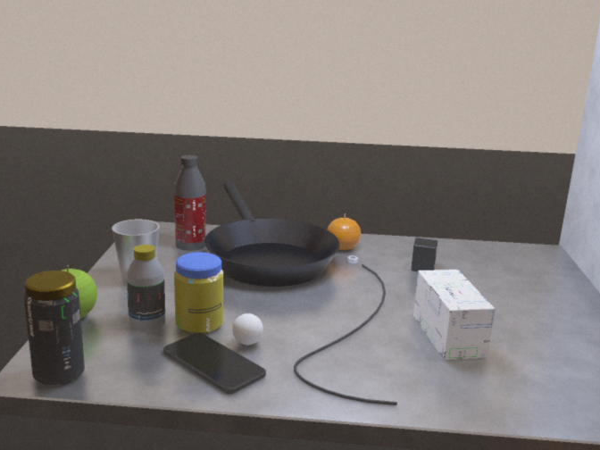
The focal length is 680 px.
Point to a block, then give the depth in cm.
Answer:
[424,254], 119.8 cm

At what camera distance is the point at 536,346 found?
977 millimetres

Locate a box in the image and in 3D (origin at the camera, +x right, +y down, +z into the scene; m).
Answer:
(454, 314), at (0.204, 0.119, 0.908)

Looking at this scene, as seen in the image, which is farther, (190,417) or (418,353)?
(418,353)

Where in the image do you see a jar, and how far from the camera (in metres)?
[54, 327], 0.799 metres

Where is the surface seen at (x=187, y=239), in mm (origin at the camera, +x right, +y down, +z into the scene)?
(-209, 27, 1252)

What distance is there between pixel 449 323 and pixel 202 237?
1.742 feet

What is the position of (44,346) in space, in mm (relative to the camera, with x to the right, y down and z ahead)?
(-307, 146, 806)

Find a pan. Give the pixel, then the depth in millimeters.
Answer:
[270, 247], 1280 millimeters

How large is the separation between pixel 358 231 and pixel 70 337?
613mm

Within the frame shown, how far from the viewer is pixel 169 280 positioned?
113.3cm

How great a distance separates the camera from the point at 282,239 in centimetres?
130.4

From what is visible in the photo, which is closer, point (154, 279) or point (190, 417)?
point (190, 417)

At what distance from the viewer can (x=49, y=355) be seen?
0.810 metres

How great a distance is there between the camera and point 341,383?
0.866 metres

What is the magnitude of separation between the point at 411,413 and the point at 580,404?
0.216 m

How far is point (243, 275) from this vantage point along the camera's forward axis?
112.1cm

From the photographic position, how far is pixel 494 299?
3.668ft

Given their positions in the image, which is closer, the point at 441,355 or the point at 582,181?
the point at 441,355

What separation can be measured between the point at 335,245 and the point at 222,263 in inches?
8.24

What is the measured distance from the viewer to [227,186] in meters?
1.423
